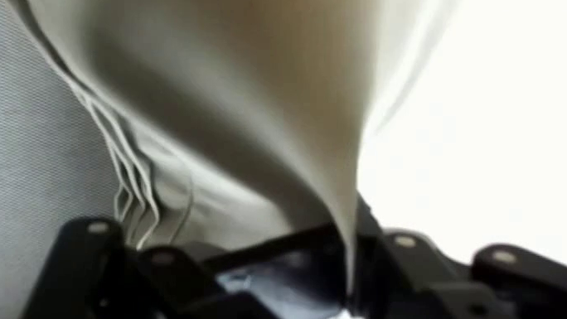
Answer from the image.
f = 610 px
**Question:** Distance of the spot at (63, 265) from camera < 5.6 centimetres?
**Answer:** no

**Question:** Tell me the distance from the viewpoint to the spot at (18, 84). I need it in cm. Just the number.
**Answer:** 27.3

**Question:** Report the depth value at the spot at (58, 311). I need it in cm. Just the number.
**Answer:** 9.7

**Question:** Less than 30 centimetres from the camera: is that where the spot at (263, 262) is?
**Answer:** yes

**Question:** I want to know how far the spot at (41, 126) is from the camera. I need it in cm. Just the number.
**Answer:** 28.5

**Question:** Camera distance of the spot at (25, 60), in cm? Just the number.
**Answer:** 27.0

